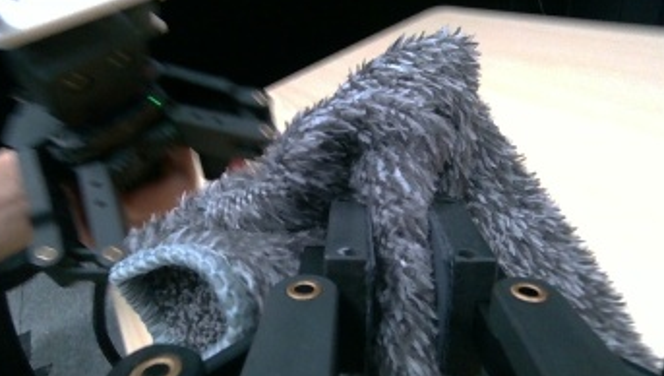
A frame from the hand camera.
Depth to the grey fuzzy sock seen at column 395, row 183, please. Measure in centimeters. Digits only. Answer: 8.6
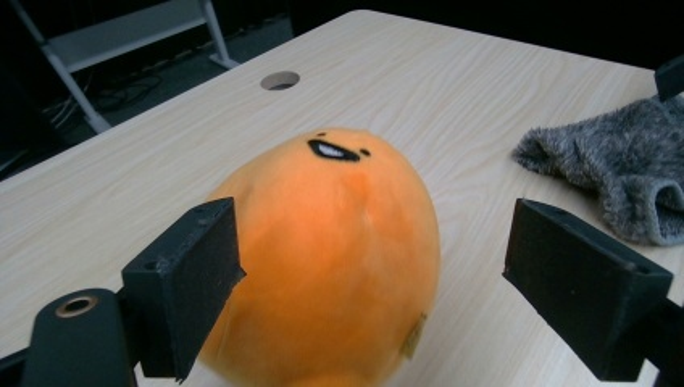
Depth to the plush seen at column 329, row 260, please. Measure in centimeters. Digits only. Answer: 12.9
